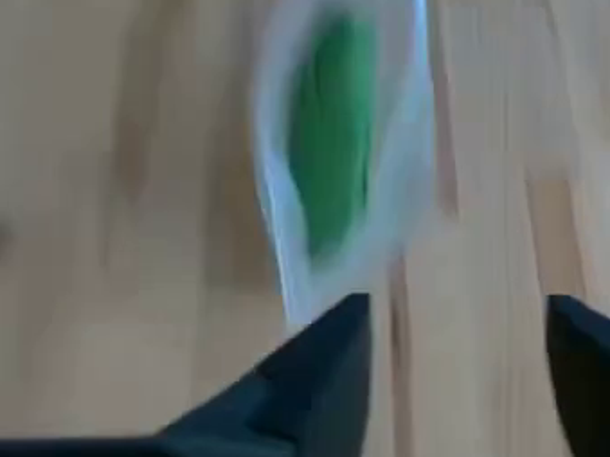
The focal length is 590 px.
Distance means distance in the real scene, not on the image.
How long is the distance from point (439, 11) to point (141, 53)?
0.178 metres

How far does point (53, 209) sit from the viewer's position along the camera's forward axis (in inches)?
10.82

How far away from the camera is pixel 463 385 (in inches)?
10.85

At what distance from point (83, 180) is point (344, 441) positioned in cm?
23.0

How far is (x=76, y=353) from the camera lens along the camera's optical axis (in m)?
0.256

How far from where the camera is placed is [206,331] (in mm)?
267

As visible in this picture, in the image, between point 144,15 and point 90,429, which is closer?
point 90,429

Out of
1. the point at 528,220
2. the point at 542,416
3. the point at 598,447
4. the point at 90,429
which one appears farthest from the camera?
the point at 528,220

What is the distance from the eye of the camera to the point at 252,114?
12.12 inches

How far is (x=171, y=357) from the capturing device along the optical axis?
261 millimetres

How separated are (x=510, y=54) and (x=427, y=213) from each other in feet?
0.432

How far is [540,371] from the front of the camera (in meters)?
0.284

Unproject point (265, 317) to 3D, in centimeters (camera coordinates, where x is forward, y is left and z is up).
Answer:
(27.3, 1.6, -4.0)

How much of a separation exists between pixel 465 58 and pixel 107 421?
27.0 cm

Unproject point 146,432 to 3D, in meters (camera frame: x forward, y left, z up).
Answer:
(0.250, 0.062, -0.082)

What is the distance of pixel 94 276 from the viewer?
26.8cm

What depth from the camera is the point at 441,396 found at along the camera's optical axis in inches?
10.71

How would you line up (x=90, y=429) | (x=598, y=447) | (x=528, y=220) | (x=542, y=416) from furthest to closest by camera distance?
(x=528, y=220) → (x=542, y=416) → (x=90, y=429) → (x=598, y=447)

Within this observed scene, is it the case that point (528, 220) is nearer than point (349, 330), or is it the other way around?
point (349, 330)

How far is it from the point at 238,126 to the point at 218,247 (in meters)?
0.065

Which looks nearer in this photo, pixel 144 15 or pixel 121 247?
pixel 121 247

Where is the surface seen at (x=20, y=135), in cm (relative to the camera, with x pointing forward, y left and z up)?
(28.4, 12.4, 4.2)

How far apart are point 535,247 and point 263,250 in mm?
148
